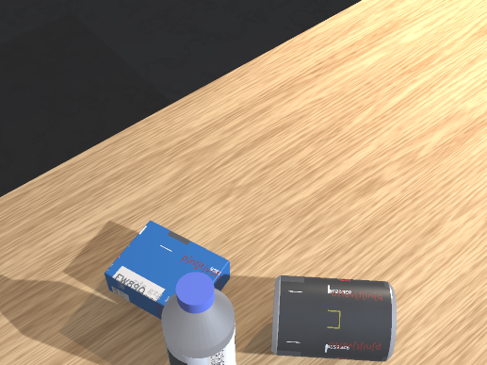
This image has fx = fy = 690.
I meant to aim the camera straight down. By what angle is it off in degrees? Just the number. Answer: 40
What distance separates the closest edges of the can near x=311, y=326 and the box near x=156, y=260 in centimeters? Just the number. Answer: 5.4
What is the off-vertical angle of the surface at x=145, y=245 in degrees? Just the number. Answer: 90
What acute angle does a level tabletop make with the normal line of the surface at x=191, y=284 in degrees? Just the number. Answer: 90
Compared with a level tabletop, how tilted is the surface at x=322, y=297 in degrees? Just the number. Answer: 1
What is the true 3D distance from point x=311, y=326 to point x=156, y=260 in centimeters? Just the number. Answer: 17.5
